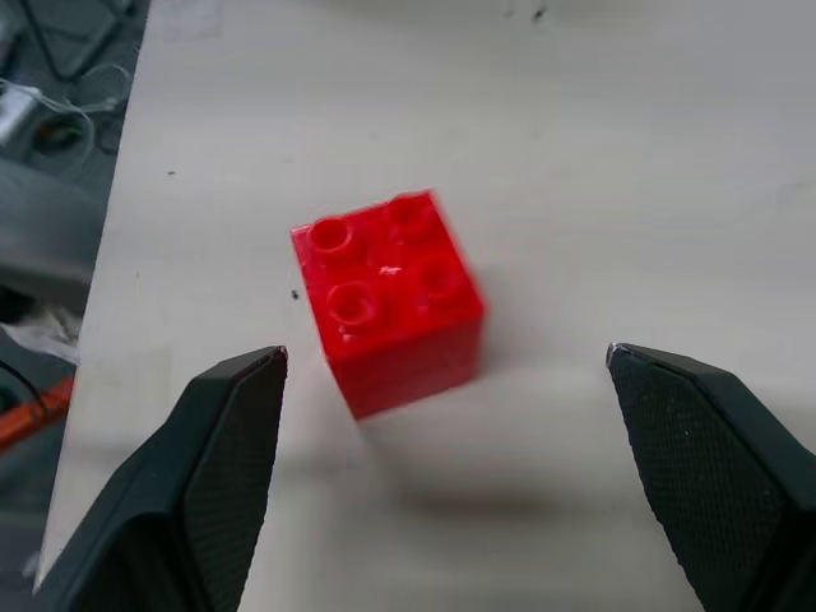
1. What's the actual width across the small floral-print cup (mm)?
This image doesn't seem to have a small floral-print cup in it.
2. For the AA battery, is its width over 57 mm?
I don't see an AA battery.
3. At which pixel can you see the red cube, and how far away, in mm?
(386, 301), 94 mm
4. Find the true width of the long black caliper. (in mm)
I can't see the long black caliper here.
